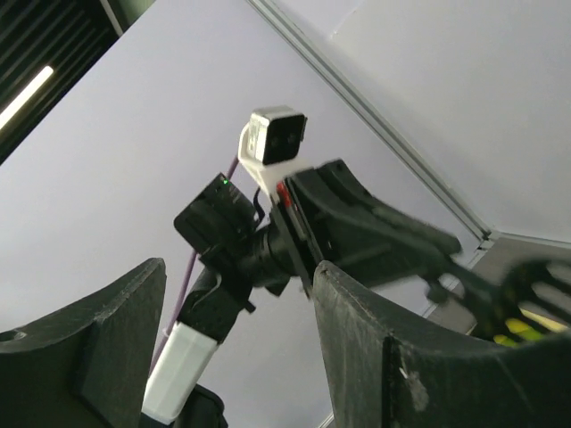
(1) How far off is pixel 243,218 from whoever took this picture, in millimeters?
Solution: Depth: 364 mm.
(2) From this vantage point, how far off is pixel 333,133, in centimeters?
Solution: About 92.2 cm.
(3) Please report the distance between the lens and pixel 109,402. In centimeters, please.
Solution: Approximately 8.5 cm.
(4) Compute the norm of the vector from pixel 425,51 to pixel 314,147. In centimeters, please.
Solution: 32.5 cm
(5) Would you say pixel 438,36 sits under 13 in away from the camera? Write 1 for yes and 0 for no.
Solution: 0
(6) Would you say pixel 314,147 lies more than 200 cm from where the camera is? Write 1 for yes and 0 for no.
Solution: 0
